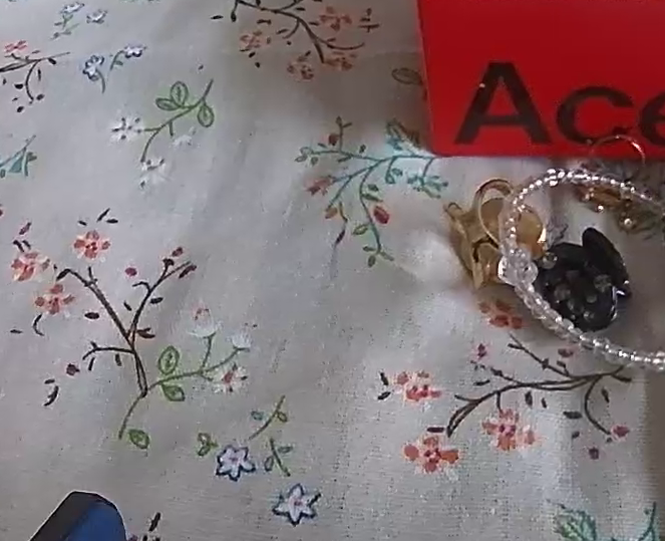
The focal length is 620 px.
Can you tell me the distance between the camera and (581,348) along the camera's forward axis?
16.9cm

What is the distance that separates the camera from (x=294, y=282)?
191mm

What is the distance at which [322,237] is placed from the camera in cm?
19.8

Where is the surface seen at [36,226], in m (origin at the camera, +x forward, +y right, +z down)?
(0.212, -0.091, -0.013)

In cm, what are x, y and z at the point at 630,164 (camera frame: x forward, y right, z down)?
(19.9, 8.5, -3.1)

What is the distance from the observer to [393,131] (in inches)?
8.49

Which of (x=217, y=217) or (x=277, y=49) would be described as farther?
(x=277, y=49)

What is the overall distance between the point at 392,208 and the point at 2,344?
11.5 cm

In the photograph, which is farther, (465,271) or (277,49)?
(277,49)

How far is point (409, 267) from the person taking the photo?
18.9 cm

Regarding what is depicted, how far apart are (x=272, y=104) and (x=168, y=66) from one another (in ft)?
0.141

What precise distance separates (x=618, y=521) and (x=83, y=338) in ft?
0.457

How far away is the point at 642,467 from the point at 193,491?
0.329 feet

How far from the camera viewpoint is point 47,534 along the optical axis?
0.317 feet

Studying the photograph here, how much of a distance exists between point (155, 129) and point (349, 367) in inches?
4.21

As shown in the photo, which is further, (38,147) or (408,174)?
(38,147)

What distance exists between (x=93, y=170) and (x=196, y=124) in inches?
1.40

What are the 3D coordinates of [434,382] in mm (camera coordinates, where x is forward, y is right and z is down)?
(168, 23, 26)

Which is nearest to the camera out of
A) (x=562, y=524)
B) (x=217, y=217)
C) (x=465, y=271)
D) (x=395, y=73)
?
(x=562, y=524)

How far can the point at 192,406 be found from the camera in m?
0.173

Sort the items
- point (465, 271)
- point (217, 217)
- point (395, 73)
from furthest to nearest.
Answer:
point (395, 73)
point (217, 217)
point (465, 271)

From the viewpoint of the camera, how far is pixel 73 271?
202 millimetres

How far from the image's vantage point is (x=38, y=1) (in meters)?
0.285
